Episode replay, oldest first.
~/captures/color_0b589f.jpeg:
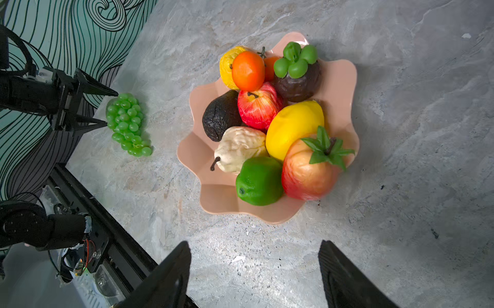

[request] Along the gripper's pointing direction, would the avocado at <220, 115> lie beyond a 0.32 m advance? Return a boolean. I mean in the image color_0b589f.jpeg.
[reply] False
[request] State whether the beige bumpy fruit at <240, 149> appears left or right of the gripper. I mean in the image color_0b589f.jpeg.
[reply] left
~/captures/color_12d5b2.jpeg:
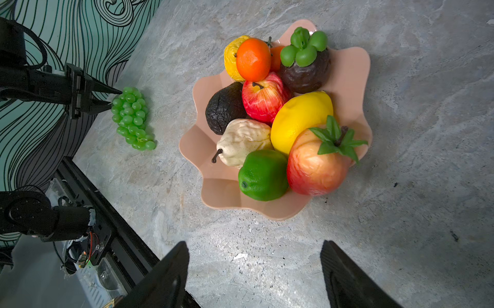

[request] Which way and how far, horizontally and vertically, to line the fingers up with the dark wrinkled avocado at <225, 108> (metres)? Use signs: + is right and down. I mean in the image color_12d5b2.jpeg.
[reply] (-0.037, -0.031)
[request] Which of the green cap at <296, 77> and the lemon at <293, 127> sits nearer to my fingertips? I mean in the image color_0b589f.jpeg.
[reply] lemon
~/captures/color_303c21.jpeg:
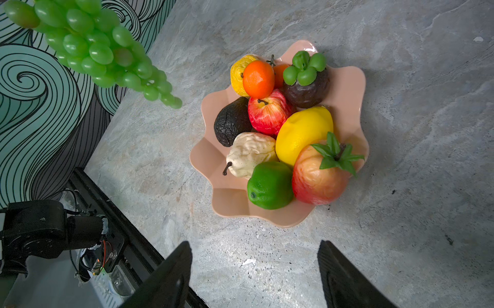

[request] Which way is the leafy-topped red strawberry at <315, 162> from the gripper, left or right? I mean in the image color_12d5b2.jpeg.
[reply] right
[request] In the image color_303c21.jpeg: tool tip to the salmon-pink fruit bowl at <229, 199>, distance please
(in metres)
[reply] 0.149
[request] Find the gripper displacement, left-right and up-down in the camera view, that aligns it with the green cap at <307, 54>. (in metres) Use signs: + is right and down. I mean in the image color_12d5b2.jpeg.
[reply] (+0.058, -0.091)
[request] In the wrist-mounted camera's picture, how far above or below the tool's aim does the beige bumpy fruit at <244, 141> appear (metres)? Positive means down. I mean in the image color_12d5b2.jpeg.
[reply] -0.007
